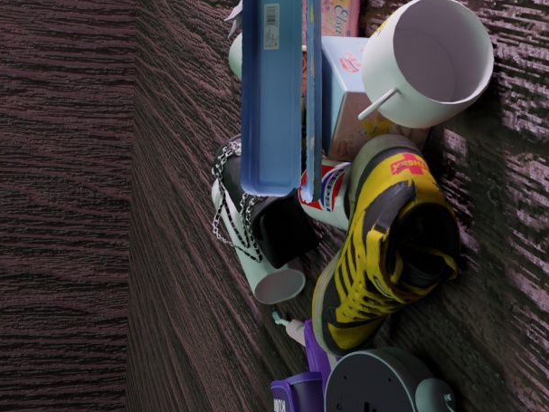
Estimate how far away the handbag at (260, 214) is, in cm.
104.0
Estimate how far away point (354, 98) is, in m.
0.730
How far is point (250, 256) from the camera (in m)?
1.102
